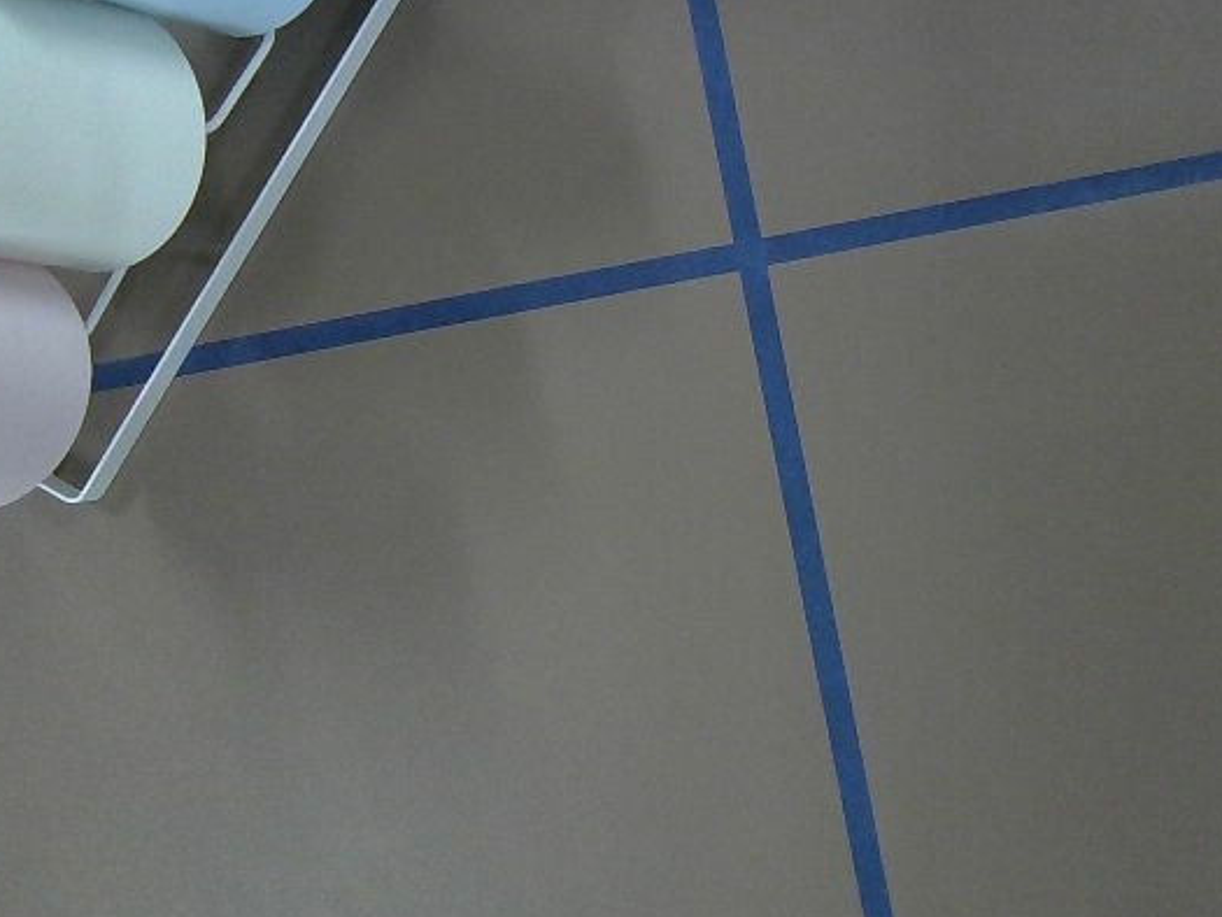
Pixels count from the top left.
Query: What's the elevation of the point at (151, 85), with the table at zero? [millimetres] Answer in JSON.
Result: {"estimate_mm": 103}
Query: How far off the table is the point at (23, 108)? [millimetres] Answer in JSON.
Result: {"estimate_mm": 130}
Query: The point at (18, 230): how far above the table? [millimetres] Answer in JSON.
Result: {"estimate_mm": 118}
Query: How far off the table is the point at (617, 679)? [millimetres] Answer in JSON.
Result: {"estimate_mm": 0}
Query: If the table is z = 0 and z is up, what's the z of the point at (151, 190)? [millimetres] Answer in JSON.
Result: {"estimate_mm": 97}
